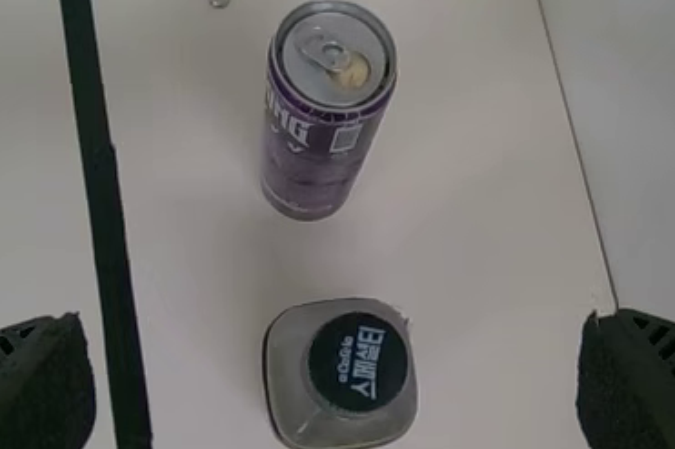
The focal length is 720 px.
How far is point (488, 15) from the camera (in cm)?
50.5
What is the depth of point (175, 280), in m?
0.423
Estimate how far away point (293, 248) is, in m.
0.441
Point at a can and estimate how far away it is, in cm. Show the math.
Position in the image: (332, 51)
Edges: (266, 106), (383, 113)
Size in the image = sqrt((383 - 266)**2 + (113 - 106)**2) = 117 px
True size ~ 5.4 cm
Distance = focal length * true size / size in the image = 720 * 5.4 / 117 = 33.2 cm
